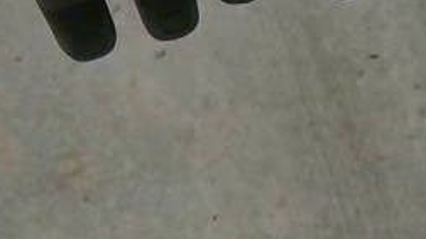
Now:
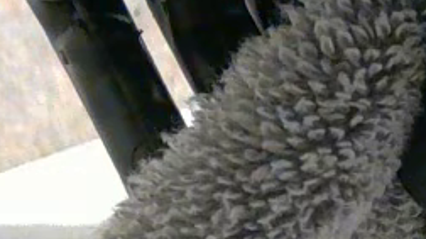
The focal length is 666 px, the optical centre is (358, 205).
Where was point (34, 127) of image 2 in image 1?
out of view
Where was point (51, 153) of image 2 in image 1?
out of view
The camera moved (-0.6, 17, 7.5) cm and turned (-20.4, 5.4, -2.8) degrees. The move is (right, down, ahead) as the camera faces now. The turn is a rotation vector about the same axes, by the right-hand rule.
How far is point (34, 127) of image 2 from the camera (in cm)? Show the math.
In image 1: out of view, so can't triangulate
Estimated depth ≈ 61.7 cm
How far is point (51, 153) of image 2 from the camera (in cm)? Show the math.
In image 1: out of view, so can't triangulate
Estimated depth ≈ 62.9 cm
